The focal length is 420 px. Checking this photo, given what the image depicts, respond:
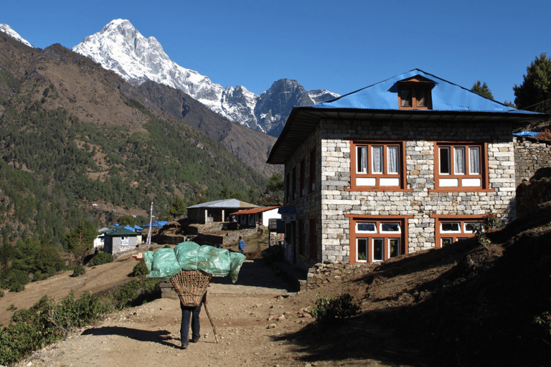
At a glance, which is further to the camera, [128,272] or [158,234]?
[158,234]

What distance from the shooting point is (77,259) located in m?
68.2

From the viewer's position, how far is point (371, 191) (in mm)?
15562

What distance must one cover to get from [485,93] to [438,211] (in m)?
33.8

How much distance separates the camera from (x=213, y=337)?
9.36 metres

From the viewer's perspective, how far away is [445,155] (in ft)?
52.5

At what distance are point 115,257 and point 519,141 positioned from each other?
53525 millimetres

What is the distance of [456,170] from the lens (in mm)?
15953

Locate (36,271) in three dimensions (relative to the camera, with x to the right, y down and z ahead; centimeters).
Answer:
(-3038, 1116, 5328)

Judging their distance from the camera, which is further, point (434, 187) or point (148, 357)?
point (434, 187)

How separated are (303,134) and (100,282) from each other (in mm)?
26827

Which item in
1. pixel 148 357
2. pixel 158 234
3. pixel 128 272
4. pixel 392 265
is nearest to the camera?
pixel 148 357

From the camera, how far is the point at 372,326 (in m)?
8.43

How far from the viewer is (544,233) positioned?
718 cm

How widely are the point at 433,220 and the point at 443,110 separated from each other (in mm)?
4034

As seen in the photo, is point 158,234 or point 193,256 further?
point 158,234

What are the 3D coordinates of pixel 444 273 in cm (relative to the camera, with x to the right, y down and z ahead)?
(389, 207, 966)

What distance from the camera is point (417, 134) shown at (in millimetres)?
15828

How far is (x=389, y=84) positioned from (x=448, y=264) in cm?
763

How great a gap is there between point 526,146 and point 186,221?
60.8m

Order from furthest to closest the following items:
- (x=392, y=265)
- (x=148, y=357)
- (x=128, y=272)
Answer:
(x=128, y=272) → (x=392, y=265) → (x=148, y=357)

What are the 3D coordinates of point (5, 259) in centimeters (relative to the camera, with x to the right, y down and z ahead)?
(-3824, 1082, 5941)

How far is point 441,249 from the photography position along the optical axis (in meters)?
13.5
